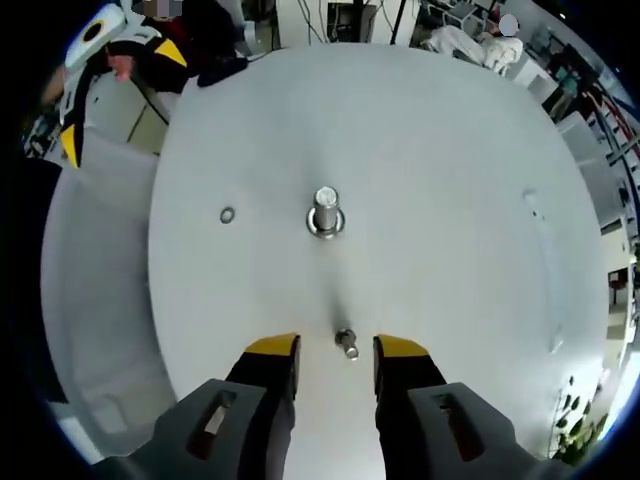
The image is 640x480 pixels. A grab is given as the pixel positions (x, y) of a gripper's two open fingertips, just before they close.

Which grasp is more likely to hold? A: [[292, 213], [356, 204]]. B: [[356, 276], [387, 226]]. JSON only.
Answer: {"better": "A", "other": "misses"}

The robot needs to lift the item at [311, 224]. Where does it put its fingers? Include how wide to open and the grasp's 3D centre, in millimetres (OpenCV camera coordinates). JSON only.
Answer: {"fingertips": [[291, 215], [359, 217]], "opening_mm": 57, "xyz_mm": [-1, -24, 176]}

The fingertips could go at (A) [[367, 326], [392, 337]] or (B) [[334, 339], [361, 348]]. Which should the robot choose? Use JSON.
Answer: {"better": "B", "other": "misses"}

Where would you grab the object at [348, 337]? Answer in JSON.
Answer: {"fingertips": [[347, 326], [353, 359]]}

